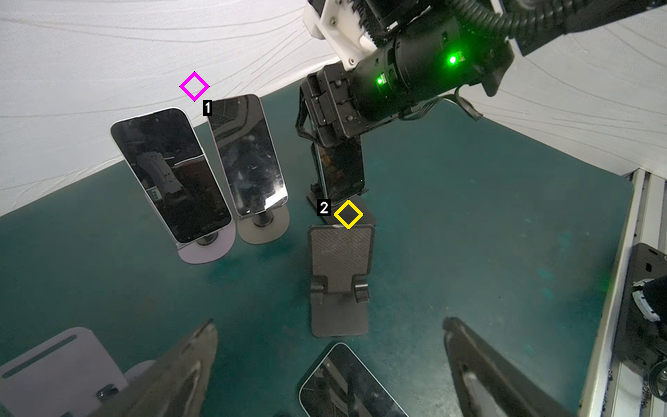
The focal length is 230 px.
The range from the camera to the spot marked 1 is forty-nine centimetres.
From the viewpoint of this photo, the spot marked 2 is thirty-eight centimetres away.
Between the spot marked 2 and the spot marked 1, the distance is forty-one centimetres.
